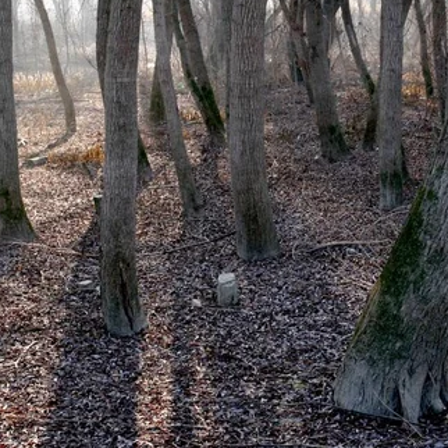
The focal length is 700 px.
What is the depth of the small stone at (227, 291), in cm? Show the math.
Edge pixels: (227, 272), (227, 306)
True size: about 29.9 cm
Size in pixels = 306 - 272 = 34 px
Distance from the camera = focal length * true size / size in pixels = 700 * 29.9 / 34 = 615.6 cm
